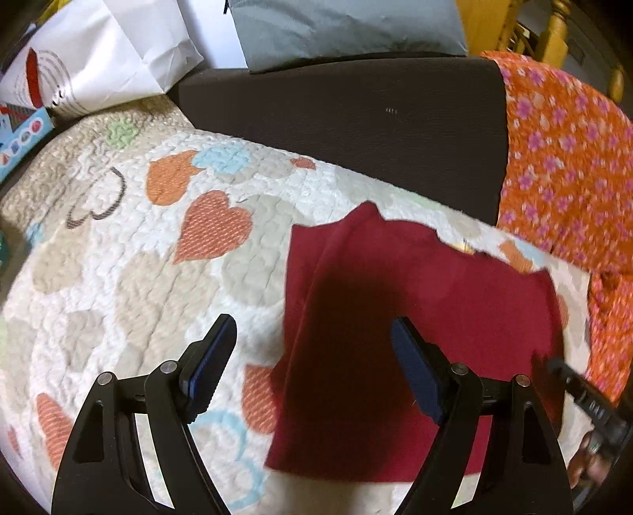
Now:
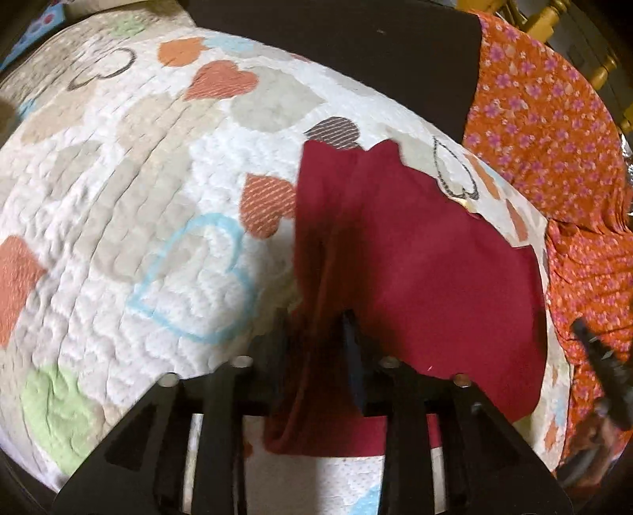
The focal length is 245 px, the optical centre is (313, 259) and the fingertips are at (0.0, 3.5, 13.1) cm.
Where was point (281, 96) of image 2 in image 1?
[281, 241]
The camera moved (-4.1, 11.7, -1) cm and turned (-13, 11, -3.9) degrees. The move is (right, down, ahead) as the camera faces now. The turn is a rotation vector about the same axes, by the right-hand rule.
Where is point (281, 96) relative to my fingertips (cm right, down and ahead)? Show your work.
In image 1: (281, 241)
Lens distortion: too large to triangulate
Depth ~ 24.1 cm
Right of the camera ~ -3.7 cm
Down from the camera ~ -19.4 cm
Offset = (right, down, depth) - fingertips = (-3.7, -19.4, 24.1) - (0.0, 3.5, 13.1) = (-3.7, -22.9, 11.0) cm
If I closed now, would that point be between the fingertips? no
